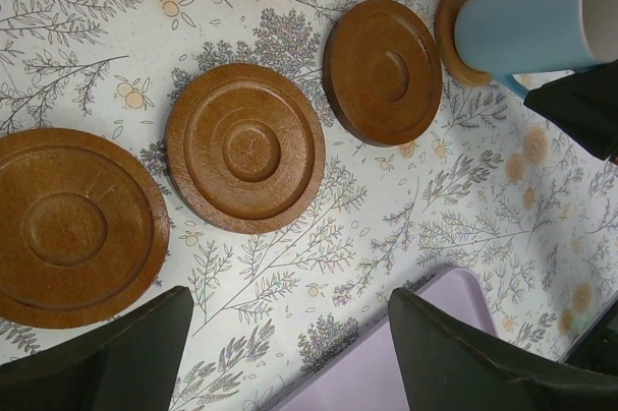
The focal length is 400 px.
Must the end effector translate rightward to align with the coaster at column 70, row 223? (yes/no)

no

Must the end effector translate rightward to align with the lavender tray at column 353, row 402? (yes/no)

yes

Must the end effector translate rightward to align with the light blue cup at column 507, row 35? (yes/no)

yes

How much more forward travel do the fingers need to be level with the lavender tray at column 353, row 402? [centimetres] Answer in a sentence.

The approach-axis offset between the TCP and the lavender tray at column 353, row 402 is 2.6cm.

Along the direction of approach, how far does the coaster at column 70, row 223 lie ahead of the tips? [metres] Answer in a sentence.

The forward distance from the fingertips along the gripper's pointing direction to the coaster at column 70, row 223 is 0.069m.

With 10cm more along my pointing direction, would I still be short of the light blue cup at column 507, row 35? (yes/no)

yes

